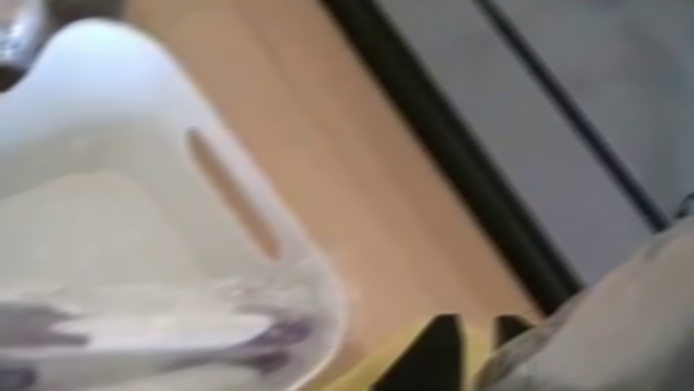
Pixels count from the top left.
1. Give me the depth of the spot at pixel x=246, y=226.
22.0 centimeters
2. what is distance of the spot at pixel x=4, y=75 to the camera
21.5 centimeters
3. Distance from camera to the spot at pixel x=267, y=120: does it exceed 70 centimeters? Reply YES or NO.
NO
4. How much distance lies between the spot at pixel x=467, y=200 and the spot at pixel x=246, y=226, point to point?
14.7 centimeters
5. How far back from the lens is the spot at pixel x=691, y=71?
205.0 centimeters
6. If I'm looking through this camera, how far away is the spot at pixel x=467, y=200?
32.4 centimeters
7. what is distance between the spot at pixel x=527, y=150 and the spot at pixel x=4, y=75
152.4 centimeters
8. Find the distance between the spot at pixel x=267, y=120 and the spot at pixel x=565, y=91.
164.9 centimeters
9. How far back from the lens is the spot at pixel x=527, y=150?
160.7 centimeters
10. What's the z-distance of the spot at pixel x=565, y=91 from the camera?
177.5 centimeters
